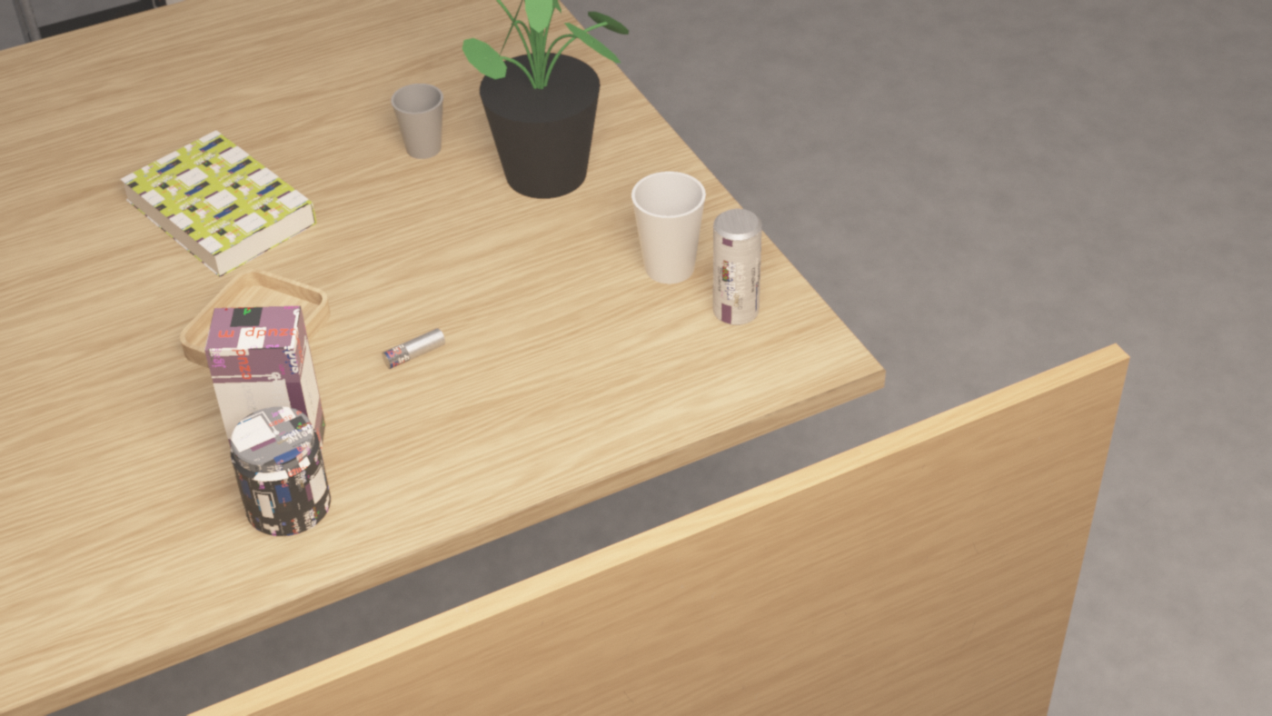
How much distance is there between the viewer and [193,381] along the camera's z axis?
1982mm

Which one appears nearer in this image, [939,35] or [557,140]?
[557,140]

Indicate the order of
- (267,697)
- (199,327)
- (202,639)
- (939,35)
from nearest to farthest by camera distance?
(267,697), (202,639), (199,327), (939,35)

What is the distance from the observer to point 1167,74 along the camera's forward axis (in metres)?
3.55

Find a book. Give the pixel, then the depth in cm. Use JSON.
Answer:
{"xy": [219, 203], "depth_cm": 215.7}

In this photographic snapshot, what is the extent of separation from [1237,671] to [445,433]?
1258 mm

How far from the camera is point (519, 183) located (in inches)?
86.32

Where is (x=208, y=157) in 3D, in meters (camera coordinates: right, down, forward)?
(-0.534, -0.250, 2.224)

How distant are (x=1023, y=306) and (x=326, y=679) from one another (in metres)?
1.99

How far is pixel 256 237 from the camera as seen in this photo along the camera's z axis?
2.12 metres

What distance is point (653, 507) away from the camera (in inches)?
108.37

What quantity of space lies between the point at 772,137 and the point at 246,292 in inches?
61.57

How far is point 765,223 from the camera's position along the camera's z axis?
10.634ft

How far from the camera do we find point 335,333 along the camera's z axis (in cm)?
203.4

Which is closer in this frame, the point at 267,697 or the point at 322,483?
the point at 267,697

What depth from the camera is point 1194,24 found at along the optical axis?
367.1 centimetres

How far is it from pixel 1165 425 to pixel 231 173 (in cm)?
153.5

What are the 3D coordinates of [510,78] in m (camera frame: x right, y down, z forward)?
(-0.153, -0.339, 2.161)
